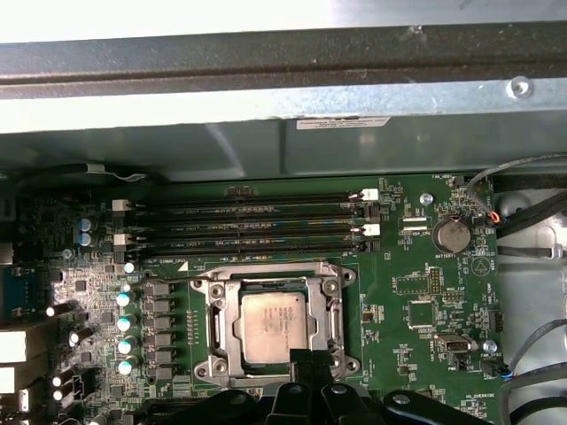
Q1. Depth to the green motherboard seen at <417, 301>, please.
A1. 22.0 cm

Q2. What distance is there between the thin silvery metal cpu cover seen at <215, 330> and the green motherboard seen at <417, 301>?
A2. 12.7 cm

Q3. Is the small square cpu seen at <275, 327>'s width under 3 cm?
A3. no

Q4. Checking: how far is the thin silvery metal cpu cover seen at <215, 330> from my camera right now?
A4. 21.5 cm

